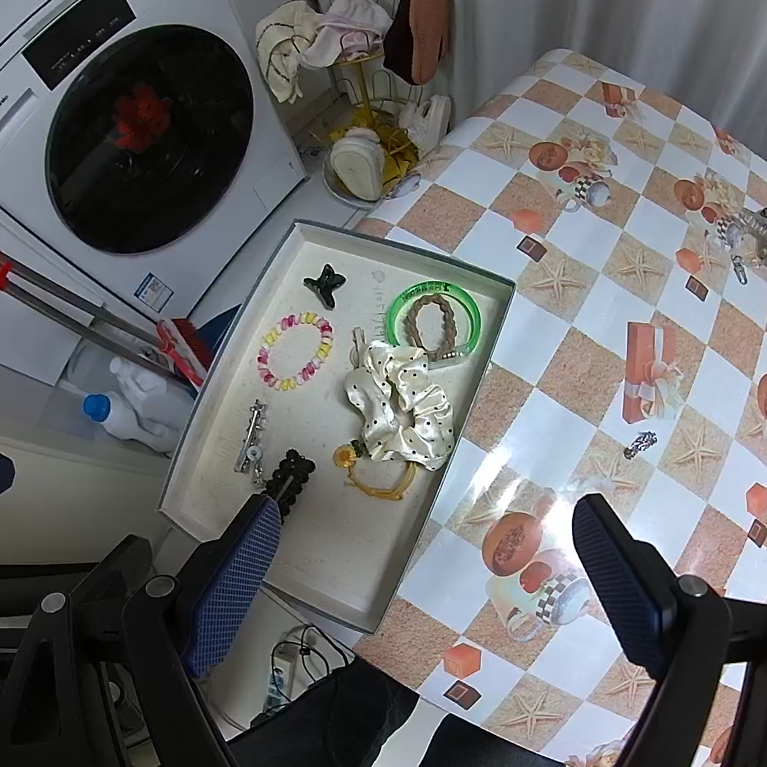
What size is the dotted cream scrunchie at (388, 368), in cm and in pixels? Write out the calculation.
True size ≈ 9.2 cm
Edge pixels: (380, 341), (419, 463)
Apparent size = √((419 − 380)² + (463 − 341)²) = 128 px
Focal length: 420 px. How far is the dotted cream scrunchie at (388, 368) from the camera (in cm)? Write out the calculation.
Depth = focal length × true size / apparent size = 420 × 9.2 / 128 = 30.2 cm
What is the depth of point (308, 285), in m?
0.370
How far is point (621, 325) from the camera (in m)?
0.348
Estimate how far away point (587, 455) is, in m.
0.321
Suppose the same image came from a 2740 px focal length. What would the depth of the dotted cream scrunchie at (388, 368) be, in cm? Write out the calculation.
Depth = focal length × true size / apparent size = 2740 × 9.2 / 128 = 196.9 cm
